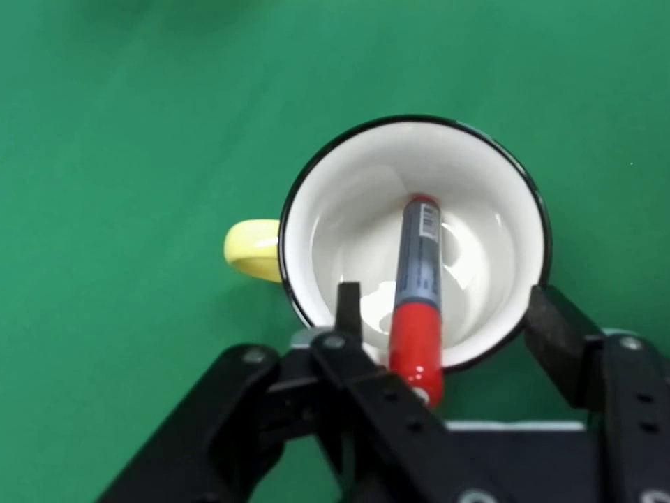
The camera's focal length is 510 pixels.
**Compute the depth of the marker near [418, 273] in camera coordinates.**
18.5 centimeters.

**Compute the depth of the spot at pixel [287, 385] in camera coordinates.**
11.5 centimeters.

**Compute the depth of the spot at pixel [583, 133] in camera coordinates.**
26.4 centimeters.

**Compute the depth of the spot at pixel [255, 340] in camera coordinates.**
26.4 centimeters.

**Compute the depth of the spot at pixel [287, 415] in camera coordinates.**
11.7 centimeters.

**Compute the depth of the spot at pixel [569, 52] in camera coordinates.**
27.6 centimeters.

